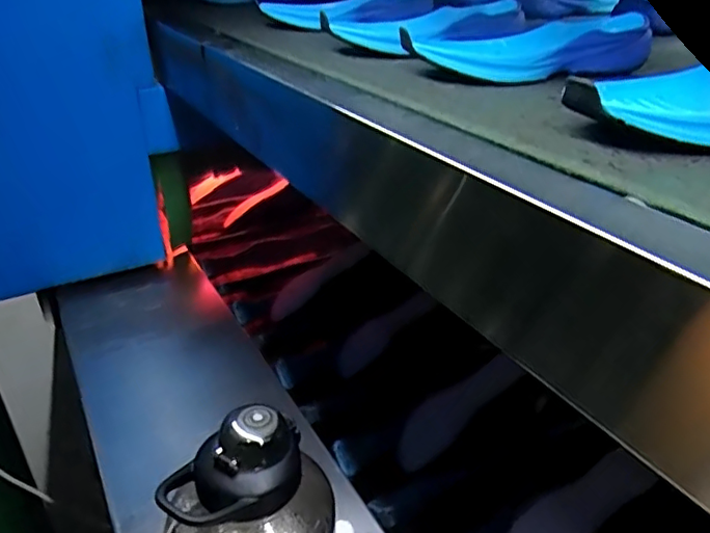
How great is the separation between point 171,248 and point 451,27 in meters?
0.593

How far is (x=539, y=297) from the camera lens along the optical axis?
1.657 ft

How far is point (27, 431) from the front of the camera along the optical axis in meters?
1.003

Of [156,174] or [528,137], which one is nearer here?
[528,137]

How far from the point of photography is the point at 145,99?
859mm

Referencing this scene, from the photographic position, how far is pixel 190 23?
91.5 cm

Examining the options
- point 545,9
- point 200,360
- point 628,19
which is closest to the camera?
point 628,19

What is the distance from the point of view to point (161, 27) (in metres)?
0.880

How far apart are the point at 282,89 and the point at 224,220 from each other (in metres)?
0.692

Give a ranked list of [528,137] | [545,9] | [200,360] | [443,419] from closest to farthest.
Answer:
[528,137]
[443,419]
[200,360]
[545,9]

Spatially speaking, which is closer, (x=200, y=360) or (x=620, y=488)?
(x=620, y=488)

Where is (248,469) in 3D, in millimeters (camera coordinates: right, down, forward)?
(-74, 141, 418)

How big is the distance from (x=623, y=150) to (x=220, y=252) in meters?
0.901

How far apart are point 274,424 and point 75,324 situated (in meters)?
0.560

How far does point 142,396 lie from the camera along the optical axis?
0.749 m

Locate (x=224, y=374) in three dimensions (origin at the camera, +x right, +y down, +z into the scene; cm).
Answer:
(-17.3, 14.3, 79.9)

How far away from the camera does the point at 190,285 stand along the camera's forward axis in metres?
1.057

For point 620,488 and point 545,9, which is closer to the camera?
point 620,488

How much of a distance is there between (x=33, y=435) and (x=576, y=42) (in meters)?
1.001

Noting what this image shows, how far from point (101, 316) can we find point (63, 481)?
1.262 feet

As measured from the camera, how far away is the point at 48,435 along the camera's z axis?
101.9 centimetres

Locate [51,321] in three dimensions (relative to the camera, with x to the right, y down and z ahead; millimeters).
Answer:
(-462, 84, 917)

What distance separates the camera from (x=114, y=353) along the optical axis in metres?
0.788
